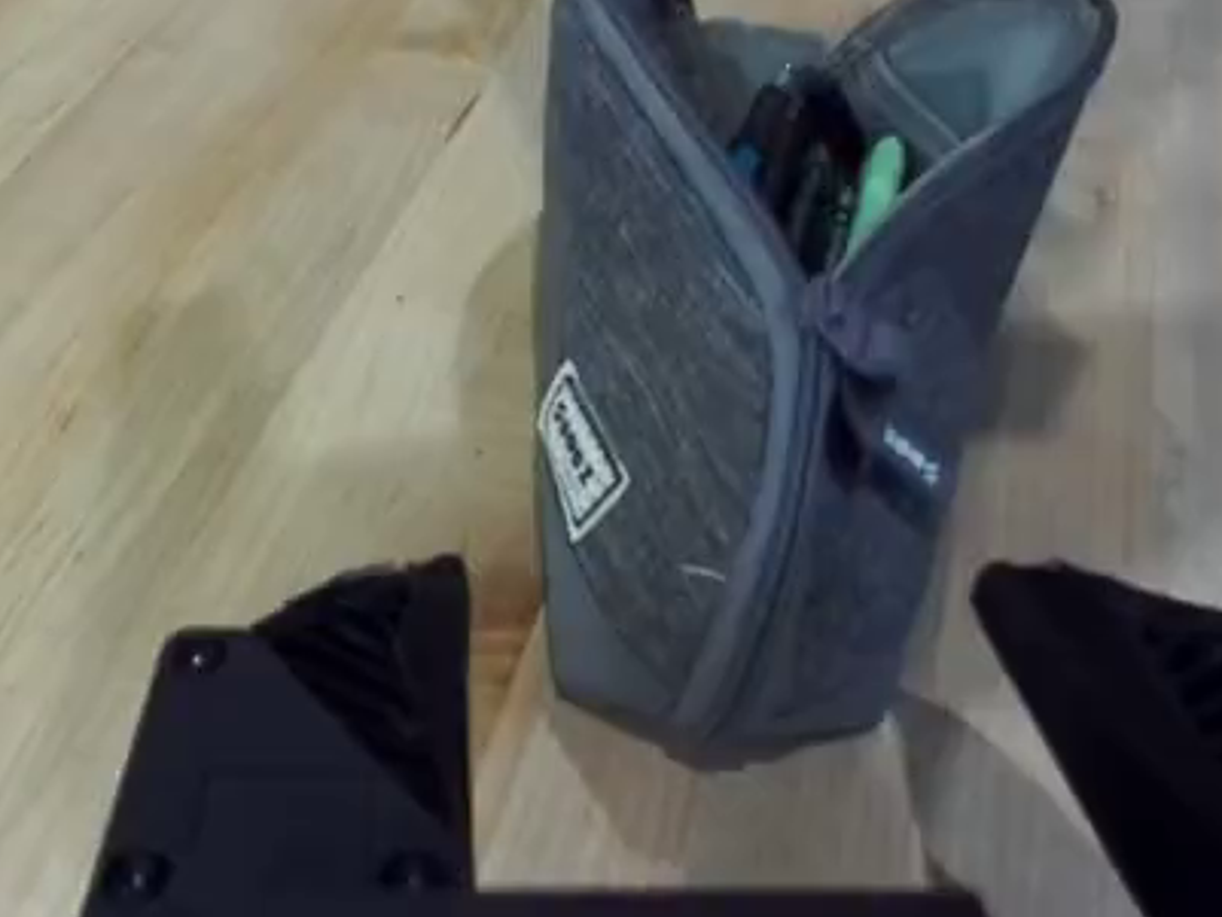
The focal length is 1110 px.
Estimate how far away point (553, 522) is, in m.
0.258
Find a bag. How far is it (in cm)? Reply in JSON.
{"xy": [763, 394], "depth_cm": 20.2}
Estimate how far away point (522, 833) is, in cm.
23.8
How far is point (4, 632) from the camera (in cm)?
27.3
